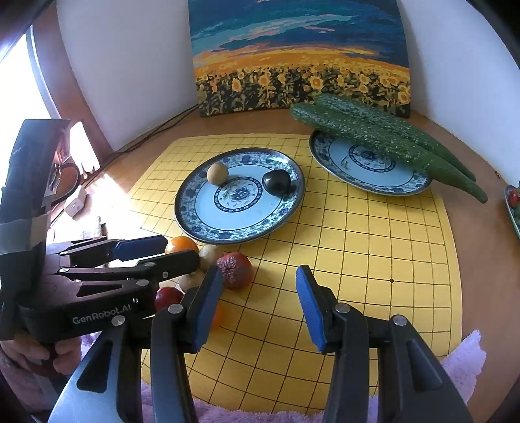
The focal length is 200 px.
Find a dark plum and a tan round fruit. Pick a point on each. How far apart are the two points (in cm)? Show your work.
Dark plum: at (276, 182), depth ≈ 19.8 cm
Tan round fruit: at (217, 173), depth ≈ 22.6 cm
Difference in the image plane ≈ 6.8 cm
Depth difference = 22.6 − 19.8 = 2.8 cm
Straight-line distance = √(difference in the image plane² + depth difference²) = √(6.8² + 2.8²) = 7.4 cm
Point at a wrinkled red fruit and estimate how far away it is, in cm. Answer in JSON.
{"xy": [235, 270], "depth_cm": 14.3}
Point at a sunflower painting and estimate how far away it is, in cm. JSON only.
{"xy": [299, 65], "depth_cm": 31.6}
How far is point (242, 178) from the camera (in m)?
0.242
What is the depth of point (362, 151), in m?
0.238
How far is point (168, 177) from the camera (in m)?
0.283
